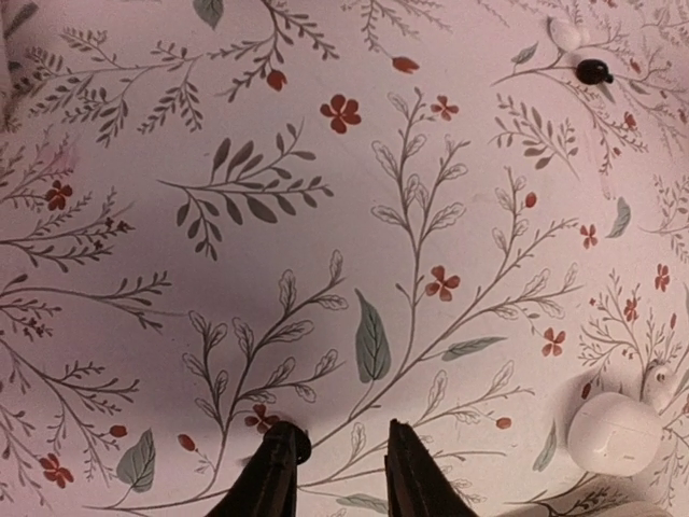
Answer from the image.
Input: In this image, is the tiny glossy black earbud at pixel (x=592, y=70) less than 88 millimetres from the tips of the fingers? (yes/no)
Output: No
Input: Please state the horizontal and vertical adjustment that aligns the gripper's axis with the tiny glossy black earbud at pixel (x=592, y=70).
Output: 135 millimetres right and 112 millimetres up
